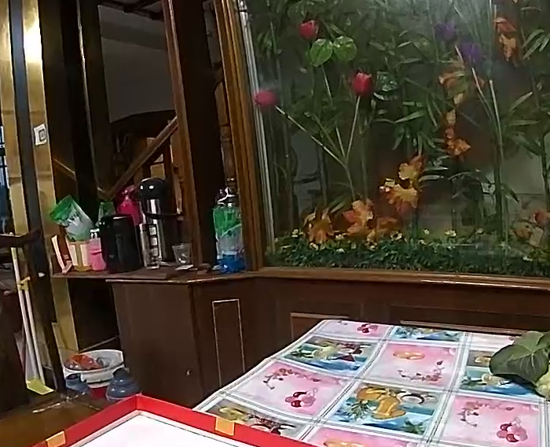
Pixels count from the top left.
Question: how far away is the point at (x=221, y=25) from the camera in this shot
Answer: 1761 millimetres.

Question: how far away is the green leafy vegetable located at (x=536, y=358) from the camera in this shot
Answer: 590 millimetres.

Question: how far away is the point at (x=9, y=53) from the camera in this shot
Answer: 2243 millimetres.

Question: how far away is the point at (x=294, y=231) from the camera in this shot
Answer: 1807 millimetres.

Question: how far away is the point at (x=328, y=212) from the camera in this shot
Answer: 1723 millimetres.

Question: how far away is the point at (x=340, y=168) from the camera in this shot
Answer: 1696 millimetres.

